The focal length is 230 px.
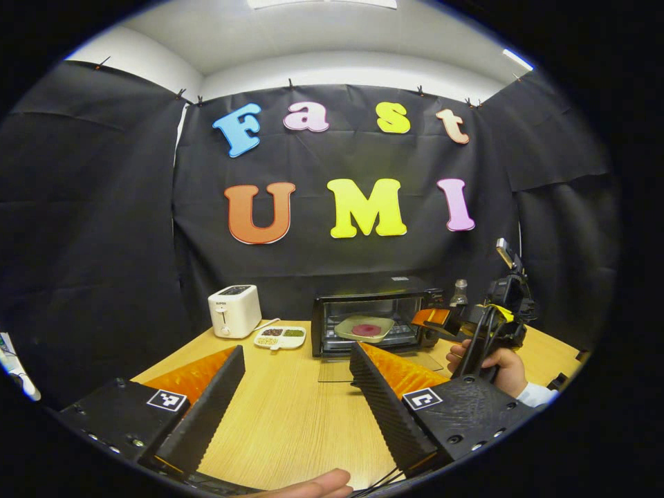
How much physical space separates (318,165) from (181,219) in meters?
0.71

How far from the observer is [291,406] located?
12.94 inches

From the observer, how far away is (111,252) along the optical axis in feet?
1.66

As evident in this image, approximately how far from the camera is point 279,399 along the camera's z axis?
35.0 cm

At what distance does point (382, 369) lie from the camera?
108mm

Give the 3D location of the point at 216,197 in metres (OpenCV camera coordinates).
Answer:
(-0.526, -0.277, 0.892)

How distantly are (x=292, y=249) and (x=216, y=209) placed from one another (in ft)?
1.34

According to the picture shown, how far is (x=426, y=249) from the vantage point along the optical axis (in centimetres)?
99.4

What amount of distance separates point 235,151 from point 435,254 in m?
1.12

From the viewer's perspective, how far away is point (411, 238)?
3.280ft

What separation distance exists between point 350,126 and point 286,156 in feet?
1.26

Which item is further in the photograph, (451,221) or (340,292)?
(451,221)

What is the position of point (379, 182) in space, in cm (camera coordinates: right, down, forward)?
(23.5, -35.6, 100.2)

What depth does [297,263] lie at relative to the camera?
0.95 m

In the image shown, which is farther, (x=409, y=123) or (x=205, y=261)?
(x=409, y=123)

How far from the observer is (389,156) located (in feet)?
3.29

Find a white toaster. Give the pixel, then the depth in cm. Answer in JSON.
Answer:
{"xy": [234, 311], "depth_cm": 61.7}

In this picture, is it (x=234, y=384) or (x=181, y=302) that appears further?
(x=181, y=302)

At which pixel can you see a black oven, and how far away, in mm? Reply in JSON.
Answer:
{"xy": [374, 315], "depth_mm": 708}
